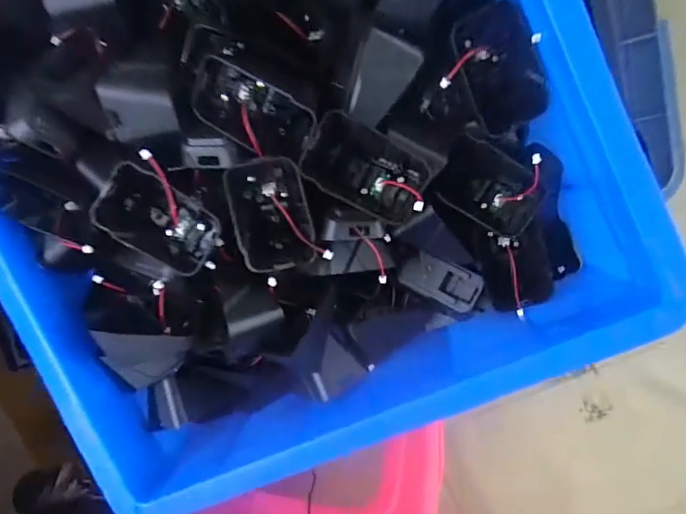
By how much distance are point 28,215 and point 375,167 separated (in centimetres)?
23.7

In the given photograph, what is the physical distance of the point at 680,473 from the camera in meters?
0.854

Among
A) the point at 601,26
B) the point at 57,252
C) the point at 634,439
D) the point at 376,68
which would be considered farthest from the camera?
the point at 634,439

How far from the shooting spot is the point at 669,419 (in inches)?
33.35

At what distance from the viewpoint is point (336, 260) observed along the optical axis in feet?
1.014

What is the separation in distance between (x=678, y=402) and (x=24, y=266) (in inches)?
39.23

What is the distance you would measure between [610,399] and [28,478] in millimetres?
1073

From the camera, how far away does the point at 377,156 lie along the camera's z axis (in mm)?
291

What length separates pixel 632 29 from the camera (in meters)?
0.448

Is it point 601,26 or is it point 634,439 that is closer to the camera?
point 601,26

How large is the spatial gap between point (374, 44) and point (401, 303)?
0.196 m

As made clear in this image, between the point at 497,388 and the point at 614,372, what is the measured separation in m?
0.692

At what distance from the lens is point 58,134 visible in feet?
0.950

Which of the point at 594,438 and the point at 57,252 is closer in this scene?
the point at 57,252

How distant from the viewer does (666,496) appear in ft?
2.838

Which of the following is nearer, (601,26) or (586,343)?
(586,343)

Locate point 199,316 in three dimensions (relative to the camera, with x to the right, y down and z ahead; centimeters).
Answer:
(-10.0, 4.1, 32.9)

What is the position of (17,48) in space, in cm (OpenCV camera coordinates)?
(-20.5, -13.1, 29.7)

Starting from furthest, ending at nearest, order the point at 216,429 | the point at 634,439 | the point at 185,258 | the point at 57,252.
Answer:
1. the point at 634,439
2. the point at 216,429
3. the point at 57,252
4. the point at 185,258

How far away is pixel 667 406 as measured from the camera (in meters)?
0.845

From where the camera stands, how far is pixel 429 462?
23.12 inches

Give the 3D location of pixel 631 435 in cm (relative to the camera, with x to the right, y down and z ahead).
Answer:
(52.3, 32.5, 85.7)

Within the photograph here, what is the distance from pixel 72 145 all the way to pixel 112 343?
134mm
